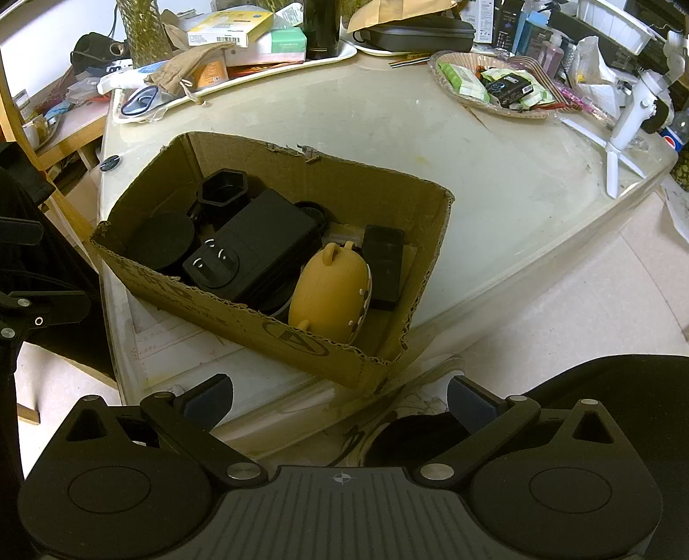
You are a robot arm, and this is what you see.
Input: Depth ordering question: the yellow case located at (330, 294) in front of the black hexagonal cup located at (225, 191) relative to the camera? (yes/no)
Output: yes
Input: What's the distance from my viewpoint to the dark button-like disc located at (111, 162) (mm)? Leave out the unit.
Output: 339
Input: The black round lid located at (163, 241) — depth (mm)? Leave out the unit.
Output: 220
Input: Work out how far the small black box located at (383, 266) is from the camera's viewpoint. (Unit: mm) Leave out the unit.
Output: 251
Input: What's the distance from my viewpoint to the point at (327, 543) (mm)? Leave out the unit.
Output: 36
Input: Distance of the open cardboard box located at (240, 318) from the lens (mm)? Leave out the unit.
Output: 173
